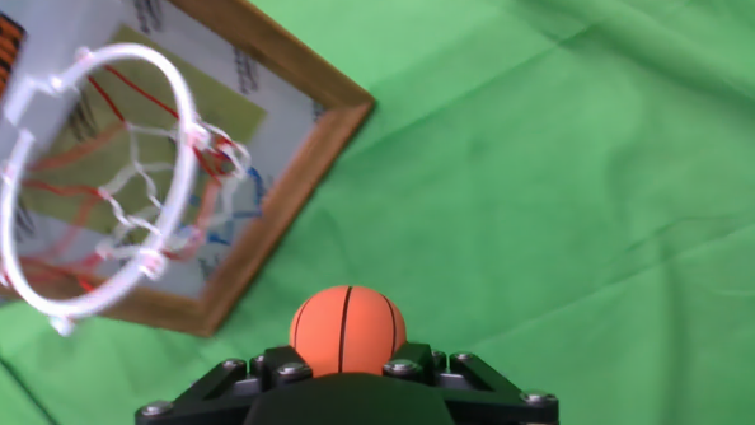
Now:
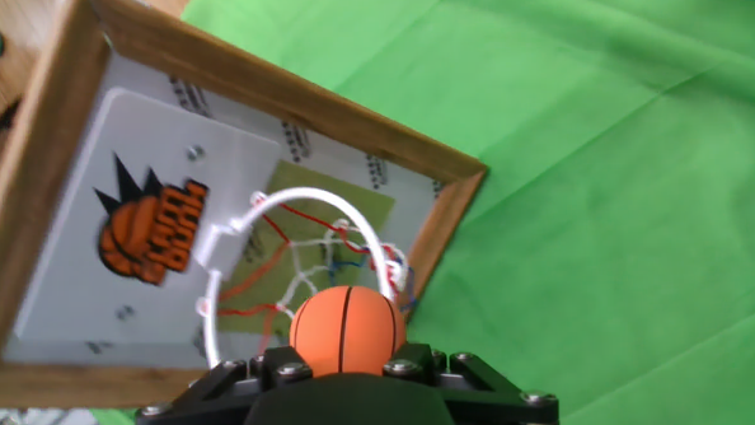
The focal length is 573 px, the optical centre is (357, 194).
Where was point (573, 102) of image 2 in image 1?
[472, 44]
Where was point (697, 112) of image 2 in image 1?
[589, 68]
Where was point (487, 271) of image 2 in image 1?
[362, 209]
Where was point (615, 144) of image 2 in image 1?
[505, 92]
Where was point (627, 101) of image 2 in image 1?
[523, 49]
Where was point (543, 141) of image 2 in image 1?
[436, 81]
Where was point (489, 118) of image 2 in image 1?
[389, 52]
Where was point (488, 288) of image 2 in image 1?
[361, 226]
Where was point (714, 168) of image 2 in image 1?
[597, 128]
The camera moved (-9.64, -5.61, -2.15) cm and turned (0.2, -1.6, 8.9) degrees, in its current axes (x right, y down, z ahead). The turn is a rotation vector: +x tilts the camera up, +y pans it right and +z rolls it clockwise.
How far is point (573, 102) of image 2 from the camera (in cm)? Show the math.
Match in image 1: (472, 44)
Lens distortion: small
With the camera's turn undone = (472, 44) rotated by (-0.2, 1.6, -8.9) degrees = (464, 28)
Disparity in x = 464 - 573 = -109 px
Pixels from centre = 464 - 357 = 107 px
Depth = (focal length · move right - pixels from centre · move ahead) / disparity = (573 · (-9.64) - 107 · (-2.15)) / (-109) = (-5523.72 - (-230.05)) / (-109) = -5293.67 / (-109) = 48.6 cm
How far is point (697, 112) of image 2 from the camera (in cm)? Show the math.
Match in image 1: (589, 68)
Lens distortion: small
With the camera's turn undone = (589, 68) rotated by (-0.2, 1.6, -8.9) degrees = (585, 33)
Disparity in x = 585 - 697 = -112 px
Pixels from centre = 585 - 357 = 228 px
Depth = (focal length · move right - pixels from centre · move ahead) / disparity = (573 · (-9.64) - 228 · (-2.15)) / (-112) = (-5523.72 - (-490.2)) / (-112) = -5033.52 / (-112) = 44.9 cm
